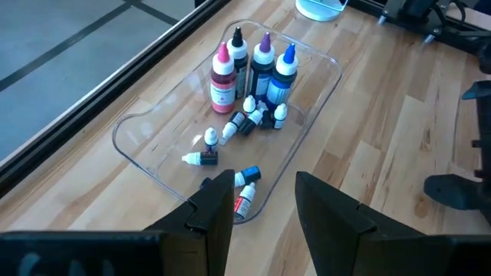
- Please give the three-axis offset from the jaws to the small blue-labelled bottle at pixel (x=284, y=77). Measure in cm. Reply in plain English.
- From the current fingertip position, the small blue-labelled bottle at pixel (x=284, y=77) is reached by moving 3.9 centimetres to the right, 2.0 centimetres up and 24.7 centimetres forward.
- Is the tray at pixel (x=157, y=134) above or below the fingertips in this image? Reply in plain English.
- In the image, the tray at pixel (x=157, y=134) is above the fingertips.
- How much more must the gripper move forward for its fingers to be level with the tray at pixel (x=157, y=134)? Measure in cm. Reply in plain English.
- The remaining forward travel before the fingers are even with the tray is 25.1 centimetres.
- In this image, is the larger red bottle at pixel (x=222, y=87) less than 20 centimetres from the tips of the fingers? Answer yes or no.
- No.
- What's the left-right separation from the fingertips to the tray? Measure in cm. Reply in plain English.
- Lining my fingers up with the tray takes a sideways move of 14.4 centimetres to the left.
